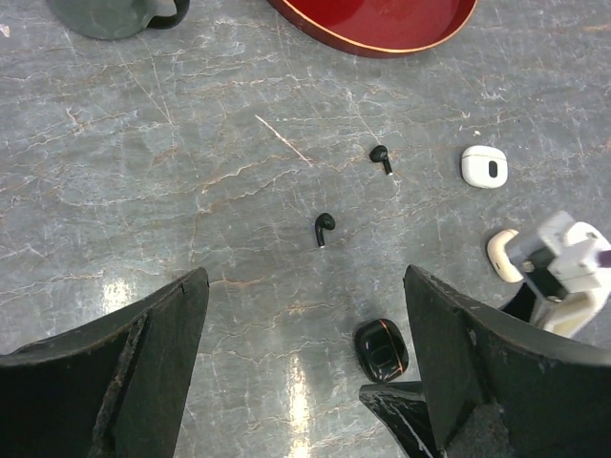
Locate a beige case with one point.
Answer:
(499,254)

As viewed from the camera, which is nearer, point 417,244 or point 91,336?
point 91,336

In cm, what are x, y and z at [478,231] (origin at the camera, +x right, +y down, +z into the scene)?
(18.3, 0.0, 40.7)

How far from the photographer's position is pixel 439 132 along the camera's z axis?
0.409 m

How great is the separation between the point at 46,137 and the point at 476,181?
15.56 inches

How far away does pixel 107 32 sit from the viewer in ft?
0.981

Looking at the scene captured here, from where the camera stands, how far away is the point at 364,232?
36.1 centimetres

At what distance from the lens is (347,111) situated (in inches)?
14.78

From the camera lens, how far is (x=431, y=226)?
0.387m

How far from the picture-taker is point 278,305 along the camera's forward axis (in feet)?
1.062

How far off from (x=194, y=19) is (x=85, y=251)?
8.84 inches

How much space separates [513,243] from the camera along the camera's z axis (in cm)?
18.9

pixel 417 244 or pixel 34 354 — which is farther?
pixel 417 244

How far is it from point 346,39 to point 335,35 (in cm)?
1.1

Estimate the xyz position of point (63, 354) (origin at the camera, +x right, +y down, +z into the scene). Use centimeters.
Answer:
(-4.6, 2.3, 6.9)

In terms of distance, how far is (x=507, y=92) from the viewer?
453 millimetres

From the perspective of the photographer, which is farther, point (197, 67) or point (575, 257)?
point (197, 67)

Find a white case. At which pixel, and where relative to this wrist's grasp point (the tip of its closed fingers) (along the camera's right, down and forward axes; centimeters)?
(484, 166), offset (18.4, -8.7, 24.3)

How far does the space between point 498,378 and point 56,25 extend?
0.384 meters
